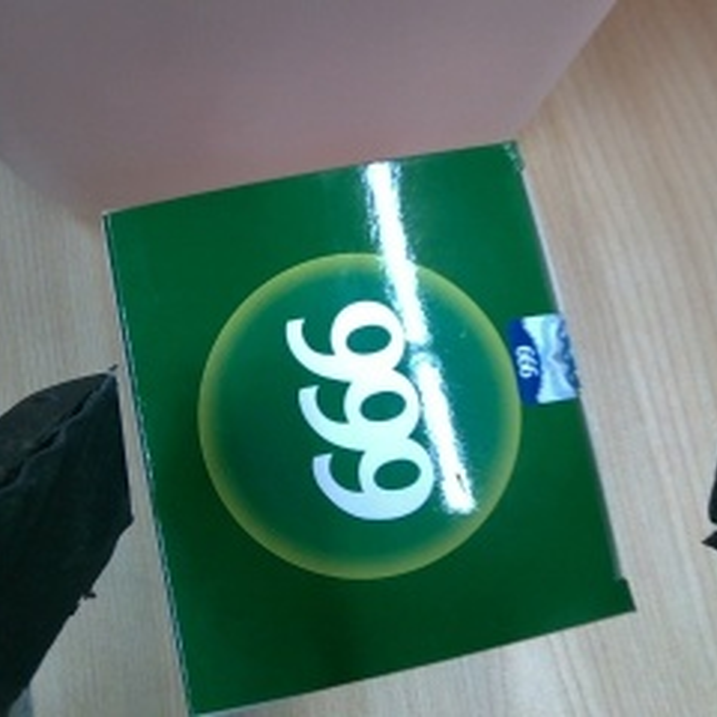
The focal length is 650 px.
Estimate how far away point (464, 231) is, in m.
0.117
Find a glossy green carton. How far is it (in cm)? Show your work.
Position in the image: (386, 539)
Edges: (304, 176), (413, 663)
Apparent size = √((413 - 304)² + (663 - 176)²) = 499 px
Real size ≈ 8.5 cm
Distance from the camera = focal length · real size / apparent size = 650 · 8.5 / 499 = 11.1 cm
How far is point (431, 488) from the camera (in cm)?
10.9
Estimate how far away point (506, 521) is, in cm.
10.9
